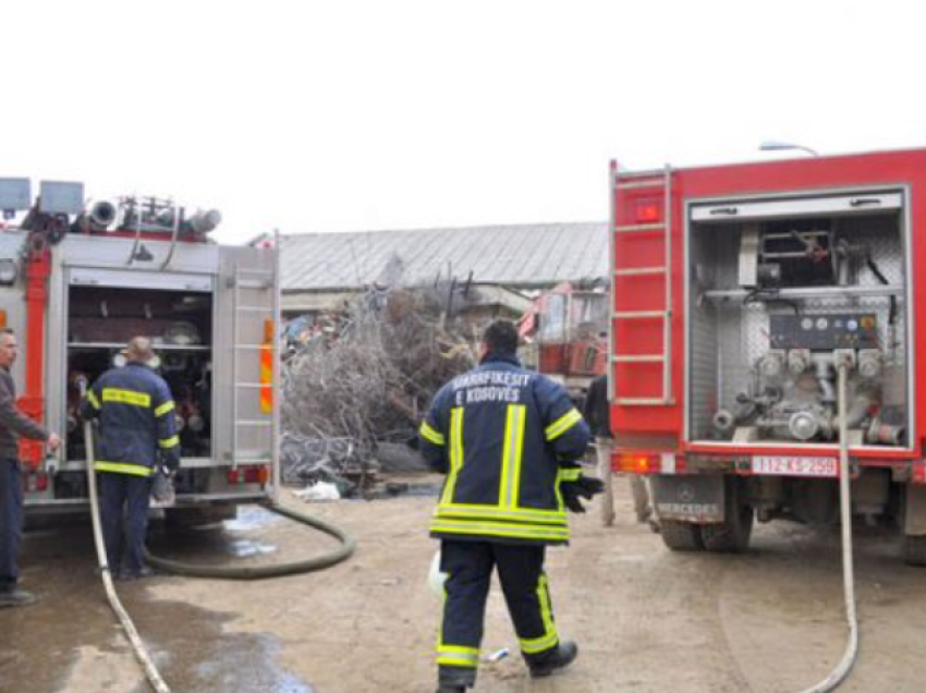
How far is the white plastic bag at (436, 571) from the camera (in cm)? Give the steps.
Endpoints: (438, 549), (438, 597)
True span ≈ 21.6 cm
Span in the image = 597 - 549 = 48 px
Focal length ≈ 1020 px
Distance from the camera = focal length × true span / span in the image = 1020 × 21.6 / 48 = 459.0 cm
